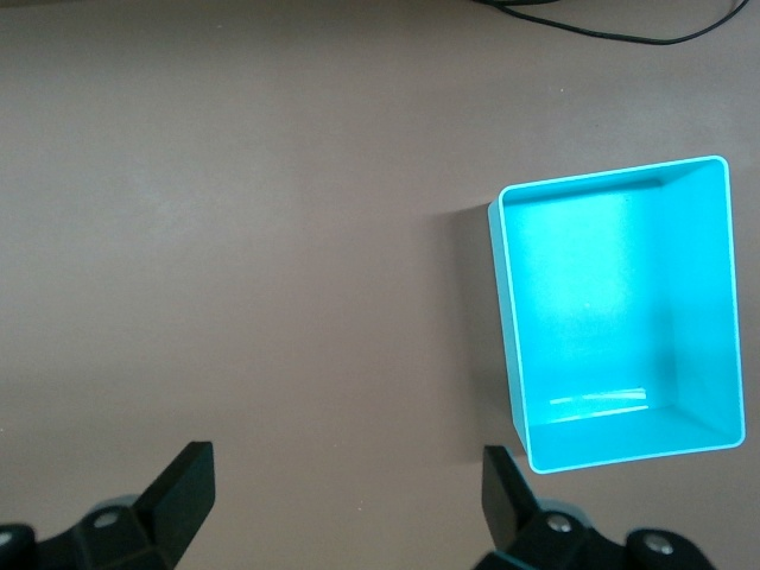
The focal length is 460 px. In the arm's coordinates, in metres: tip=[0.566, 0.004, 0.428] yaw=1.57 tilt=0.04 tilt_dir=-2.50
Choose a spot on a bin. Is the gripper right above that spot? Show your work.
Bin: pixel (508, 321)
Going straight down, the gripper lands at: (380, 305)
Gap right in the image ~ 0.153 m
Gap up in the image ~ -0.014 m
Image right, in the arm's axes = (cos(yaw), sin(yaw)) = (cos(1.57), sin(1.57)) = (0.001, 1.000)
Image up, in the arm's axes = (-sin(yaw), cos(yaw)) = (-1.000, 0.001)
Move = gap right * image right + gap up * image up = 0.153 * (0.001, 1.000) + (-0.014) * (-1.000, 0.001) = (0.014, 0.153) m
New position = tip + move = (0.566, 0.004) + (0.014, 0.153) = (0.580, 0.157) m
Length of the move = sqrt(0.014**2 + 0.153**2) = 0.154 m
Lined up (within 0.02 m)? 0.154 >= 0.02, so no
